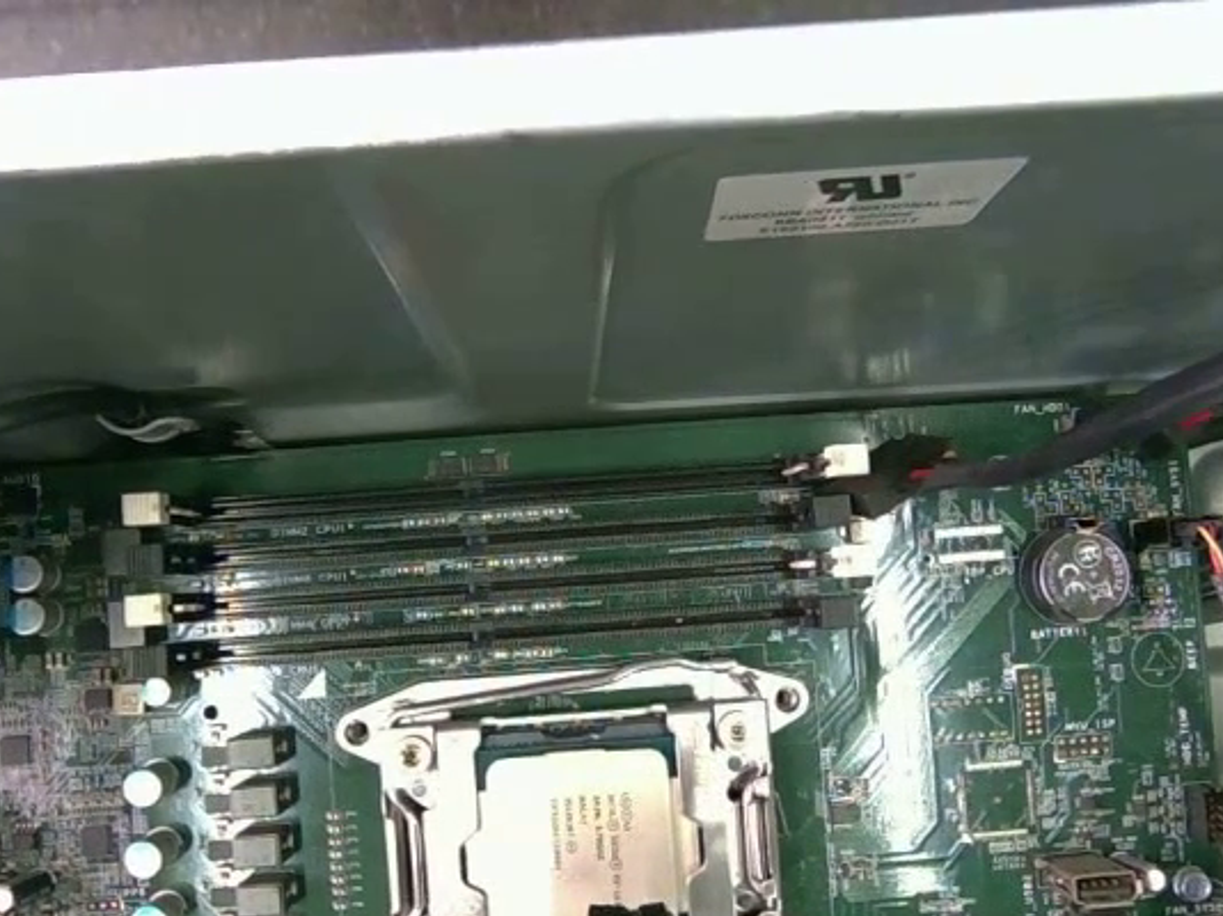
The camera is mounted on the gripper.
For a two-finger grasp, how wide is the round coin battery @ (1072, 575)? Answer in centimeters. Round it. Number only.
2

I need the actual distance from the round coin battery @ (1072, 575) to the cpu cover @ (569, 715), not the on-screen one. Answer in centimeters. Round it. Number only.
11

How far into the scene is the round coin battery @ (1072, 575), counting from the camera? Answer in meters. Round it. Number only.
0.20

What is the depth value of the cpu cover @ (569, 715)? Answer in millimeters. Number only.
191

